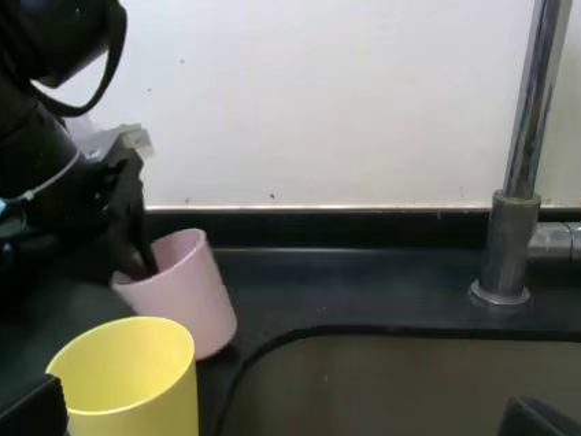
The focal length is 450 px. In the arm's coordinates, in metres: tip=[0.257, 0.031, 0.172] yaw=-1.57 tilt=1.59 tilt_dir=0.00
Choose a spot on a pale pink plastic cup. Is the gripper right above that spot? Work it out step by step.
Pale pink plastic cup: pixel (184, 291)
Going straight down, the gripper lands: below the image
Error right in the image ≈ -0.079 m
Error up in the image ≈ 0.188 m
Image right, in the arm's axes = (cos(yaw), sin(yaw)) = (cos(-1.57), sin(-1.57)) = (0.001, -1.000)
Image up, in the arm's axes = (-sin(yaw), cos(yaw)) = (1.000, 0.001)
Move = error right * image right + error up * image up = -0.079 * (0.001, -1.000) + 0.188 * (1.000, 0.001) = (0.188, 0.079) m
Goal = tip + move = (0.257, 0.031) + (0.188, 0.079) = (0.445, 0.110) m
Length of the move = sqrt(0.188^2 + 0.079^2) = 0.204 m
Lined up (within 0.02 m)? 0.204 >= 0.02, so no
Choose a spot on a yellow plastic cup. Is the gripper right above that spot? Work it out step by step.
Yellow plastic cup: pixel (126, 391)
Going straight down, the gripper lands: below the image
Error right in the image ≈ -0.105 m
Error up in the image ≈ 0.125 m
Image right, in the arm's axes = (cos(yaw), sin(yaw)) = (cos(-1.57), sin(-1.57)) = (0.001, -1.000)
Image up, in the arm's axes = (-sin(yaw), cos(yaw)) = (1.000, 0.001)
Move = error right * image right + error up * image up = -0.105 * (0.001, -1.000) + 0.125 * (1.000, 0.001) = (0.125, 0.105) m
Goal = tip + move = (0.257, 0.031) + (0.125, 0.105) = (0.382, 0.136) m
Length of the move = sqrt(0.125^2 + 0.105^2) = 0.163 m
Lined up (within 0.02 m)? 0.163 >= 0.02, so no
